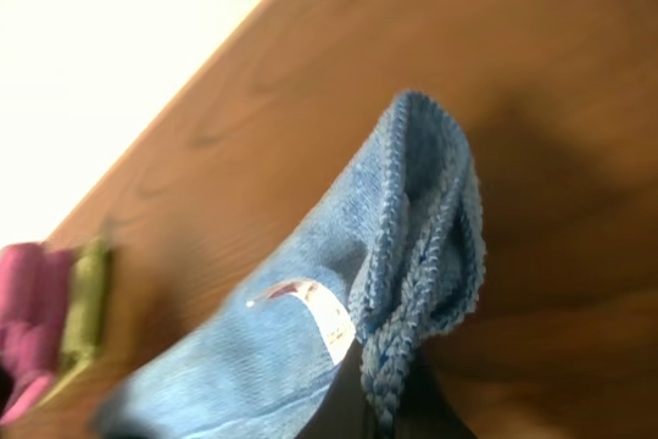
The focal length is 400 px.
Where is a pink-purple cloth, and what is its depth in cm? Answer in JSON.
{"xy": [31, 270], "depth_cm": 38.2}
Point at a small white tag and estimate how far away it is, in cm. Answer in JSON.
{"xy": [328, 311], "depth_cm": 16.7}
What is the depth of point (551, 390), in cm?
11.2
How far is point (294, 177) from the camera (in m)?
0.229
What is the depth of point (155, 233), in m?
0.355
